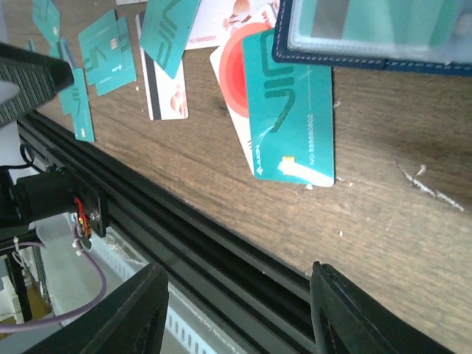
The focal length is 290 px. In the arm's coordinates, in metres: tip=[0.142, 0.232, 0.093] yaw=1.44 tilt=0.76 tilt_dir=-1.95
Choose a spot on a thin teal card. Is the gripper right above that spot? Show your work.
Thin teal card: at (46, 15)
Spot straight below the gripper: (343, 211)
Offset right in the image ≈ -0.392 m
Offset up in the image ≈ 0.160 m
Image right, in the arm's axes = (cos(yaw), sin(yaw)) = (cos(1.44), sin(1.44)) = (0.130, 0.991)
Image up, in the arm's axes = (-sin(yaw), cos(yaw)) = (-0.991, 0.130)
Move = offset right · image right + offset up · image up = -0.392 · (0.130, 0.991) + 0.160 · (-0.991, 0.130) = (-0.210, -0.368) m
Target = tip + move = (0.142, 0.232) + (-0.210, -0.368) = (-0.068, -0.136) m
Length of the move = √((-0.210)² + (-0.368)²) = 0.424 m
Lined up (within 0.02 m)? 0.424 ≥ 0.02, so no
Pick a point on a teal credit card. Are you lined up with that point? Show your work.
Teal credit card: at (289, 95)
Spot straight below the gripper: (343, 211)
Offset right in the image ≈ -0.035 m
Offset up in the image ≈ 0.060 m
Image right, in the arm's axes = (cos(yaw), sin(yaw)) = (cos(1.44), sin(1.44)) = (0.130, 0.991)
Image up, in the arm's axes = (-sin(yaw), cos(yaw)) = (-0.991, 0.130)
Move = offset right · image right + offset up · image up = -0.035 · (0.130, 0.991) + 0.060 · (-0.991, 0.130) = (-0.064, -0.027) m
Target = tip + move = (0.142, 0.232) + (-0.064, -0.027) = (0.078, 0.205) m
Length of the move = √((-0.064)² + (-0.027)²) = 0.069 m
Lined up (within 0.02 m)? 0.069 ≥ 0.02, so no
